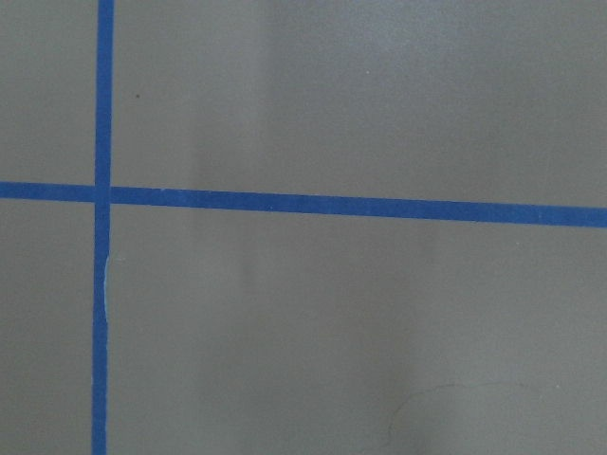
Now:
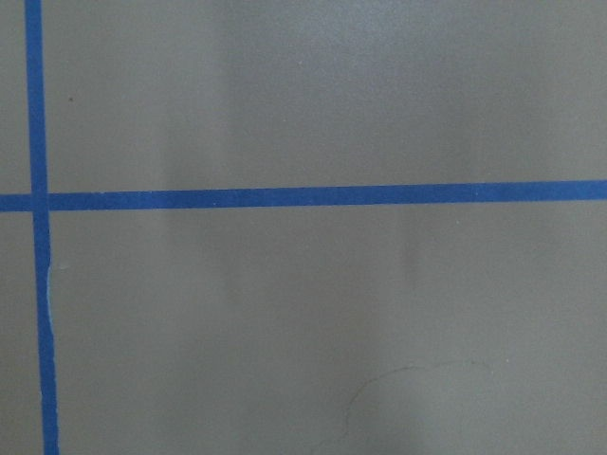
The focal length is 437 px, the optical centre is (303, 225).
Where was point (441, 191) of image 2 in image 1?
[503, 211]
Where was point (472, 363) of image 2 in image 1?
[520, 385]
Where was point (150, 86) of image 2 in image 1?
[216, 87]
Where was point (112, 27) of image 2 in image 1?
[182, 27]
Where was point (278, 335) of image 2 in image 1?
[325, 341]
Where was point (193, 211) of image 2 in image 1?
[251, 214]
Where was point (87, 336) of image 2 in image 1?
[140, 327]
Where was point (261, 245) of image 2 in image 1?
[315, 252]
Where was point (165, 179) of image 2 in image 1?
[225, 180]
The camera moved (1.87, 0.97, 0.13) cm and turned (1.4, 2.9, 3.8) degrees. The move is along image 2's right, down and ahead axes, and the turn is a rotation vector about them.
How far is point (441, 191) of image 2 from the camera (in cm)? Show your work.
Same point in image 1: (503, 211)
Lens distortion: small
Without the rotation = (503, 211) rotated by (-1.4, -2.9, -3.8) degrees = (476, 210)
Shift in x = 476 - 441 = 35 px
Pixels from centre = 476 - 303 = 173 px
Depth = (focal length × move right - pixels from centre × move ahead) / shift = (437 × 1.87 - 173 × 0.13) / 35 = (817.19 - 22.49) / 35 = 794.7 / 35 = 22.7 cm
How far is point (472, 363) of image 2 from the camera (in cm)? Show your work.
Same point in image 1: (520, 385)
Lens distortion: small
Without the rotation = (520, 385) rotated by (-1.4, -2.9, -3.8) degrees = (505, 379)
Shift in x = 505 - 472 = 33 px
Pixels from centre = 505 - 303 = 202 px
Depth = (focal length × move right - pixels from centre × move ahead) / shift = (437 × 1.87 - 202 × 0.13) / 33 = (817.19 - 26.26) / 33 = 790.93 / 33 = 24.0 cm
